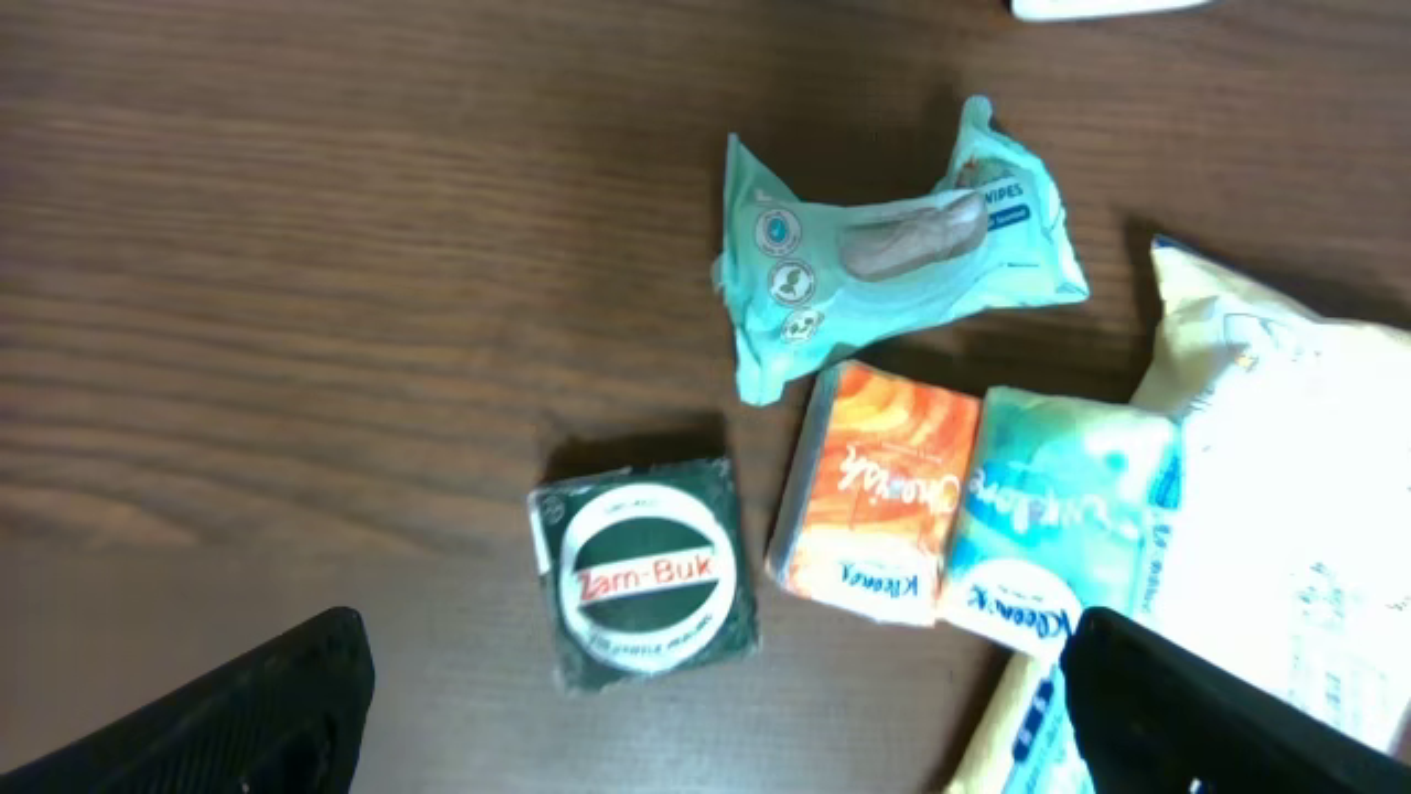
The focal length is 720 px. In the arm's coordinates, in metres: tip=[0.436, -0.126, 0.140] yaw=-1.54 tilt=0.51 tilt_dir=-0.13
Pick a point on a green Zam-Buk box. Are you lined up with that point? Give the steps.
Green Zam-Buk box: at (644, 572)
Spot straight below the gripper: (671, 528)
Error right in the image ≈ -0.007 m
Error up in the image ≈ -0.013 m
Image right, in the arm's axes = (cos(yaw), sin(yaw)) = (cos(-1.54), sin(-1.54)) = (0.031, -1.000)
Image up, in the arm's axes = (-sin(yaw), cos(yaw)) = (1.000, 0.031)
Move = error right × image right + error up × image up = -0.007 × (0.031, -1.000) + (-0.013) × (1.000, 0.031) = (-0.013, 0.007) m
New position = tip + move = (0.436, -0.126) + (-0.013, 0.007) = (0.423, -0.119) m
Distance to move = √((-0.013)² + 0.007²) = 0.015 m
Lined up (within 0.02 m)? 0.015 < 0.02, so yes
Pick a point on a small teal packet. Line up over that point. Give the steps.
Small teal packet: at (841, 276)
Spot straight below the gripper: (671, 528)
Error right in the image ≈ 0.048 m
Error up in the image ≈ 0.076 m
Image right, in the arm's axes = (cos(yaw), sin(yaw)) = (cos(-1.54), sin(-1.54)) = (0.031, -1.000)
Image up, in the arm's axes = (-sin(yaw), cos(yaw)) = (1.000, 0.031)
Move = error right × image right + error up × image up = 0.048 × (0.031, -1.000) + 0.076 × (1.000, 0.031) = (0.077, -0.046) m
New position = tip + move = (0.436, -0.126) + (0.077, -0.046) = (0.513, -0.172) m
Distance to move = √(0.077² + (-0.046)²) = 0.090 m
Already lined up (within 0.02 m)? 0.090 ≥ 0.02, so no
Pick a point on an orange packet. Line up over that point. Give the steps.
Orange packet: at (885, 451)
Spot straight below the gripper: (671, 528)
Error right in the image ≈ 0.065 m
Error up in the image ≈ 0.024 m
Image right, in the arm's axes = (cos(yaw), sin(yaw)) = (cos(-1.54), sin(-1.54)) = (0.031, -1.000)
Image up, in the arm's axes = (-sin(yaw), cos(yaw)) = (1.000, 0.031)
Move = error right × image right + error up × image up = 0.065 × (0.031, -1.000) + 0.024 × (1.000, 0.031) = (0.026, -0.064) m
New position = tip + move = (0.436, -0.126) + (0.026, -0.064) = (0.462, -0.190) m
Distance to move = √(0.026² + (-0.064)²) = 0.069 m
Already lined up (within 0.02 m)? 0.069 ≥ 0.02, so no
